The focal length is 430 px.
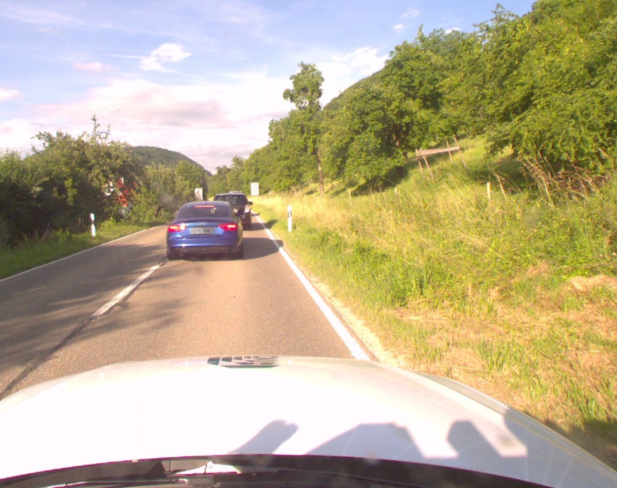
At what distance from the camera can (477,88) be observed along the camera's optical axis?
12.7 meters

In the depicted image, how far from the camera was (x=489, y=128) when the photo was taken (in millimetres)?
12862

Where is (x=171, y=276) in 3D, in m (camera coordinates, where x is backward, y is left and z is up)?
(-7.99, 2.65, -0.62)

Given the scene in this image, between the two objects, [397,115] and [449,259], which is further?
[397,115]

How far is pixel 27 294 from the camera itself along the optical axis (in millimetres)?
6554

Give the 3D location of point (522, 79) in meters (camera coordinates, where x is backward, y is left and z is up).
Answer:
(-11.30, -5.14, 4.05)

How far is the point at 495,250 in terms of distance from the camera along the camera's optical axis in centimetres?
744

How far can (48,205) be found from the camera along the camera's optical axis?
57.6ft

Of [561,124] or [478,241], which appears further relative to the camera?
[561,124]

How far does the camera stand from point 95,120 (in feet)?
78.6

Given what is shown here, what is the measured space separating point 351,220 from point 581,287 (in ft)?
27.0

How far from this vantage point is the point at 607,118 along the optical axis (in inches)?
386

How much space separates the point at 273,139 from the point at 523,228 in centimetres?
4127

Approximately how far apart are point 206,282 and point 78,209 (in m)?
14.7

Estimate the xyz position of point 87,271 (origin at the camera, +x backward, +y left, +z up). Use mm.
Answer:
(-8584, 4681, -601)

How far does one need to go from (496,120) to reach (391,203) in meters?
3.65

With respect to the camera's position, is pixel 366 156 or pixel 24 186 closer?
pixel 24 186

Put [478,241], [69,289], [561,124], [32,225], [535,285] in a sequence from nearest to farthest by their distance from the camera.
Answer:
[535,285], [69,289], [478,241], [561,124], [32,225]

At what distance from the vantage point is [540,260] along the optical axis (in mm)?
6921

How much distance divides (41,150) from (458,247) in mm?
25467

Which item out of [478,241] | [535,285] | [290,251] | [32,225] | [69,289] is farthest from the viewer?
[32,225]

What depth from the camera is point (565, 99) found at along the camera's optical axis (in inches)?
405

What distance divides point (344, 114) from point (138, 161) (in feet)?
46.4
